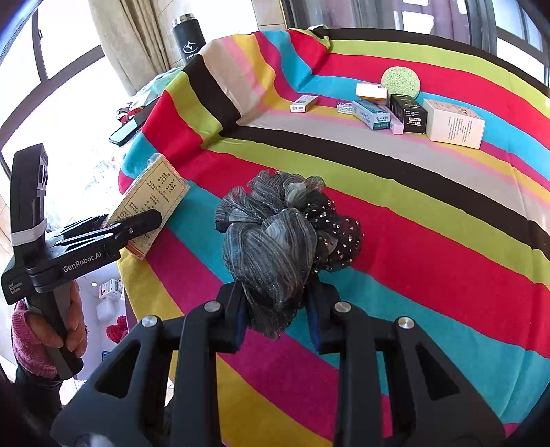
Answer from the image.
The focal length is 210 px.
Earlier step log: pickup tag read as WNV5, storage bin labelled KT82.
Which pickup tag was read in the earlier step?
The pickup tag was read as WNV5.
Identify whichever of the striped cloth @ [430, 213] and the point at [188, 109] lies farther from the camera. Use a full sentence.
Of the pair the striped cloth @ [430, 213] and the point at [188, 109], the one farther out is the point at [188, 109].
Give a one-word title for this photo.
Stripes
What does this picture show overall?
A black gripper reaches over a bed with a brightly striped cover, where a crumpled dark cloth lies in front and several small boxes sit farther back, while a hand holds a second gripper with a box at the left.
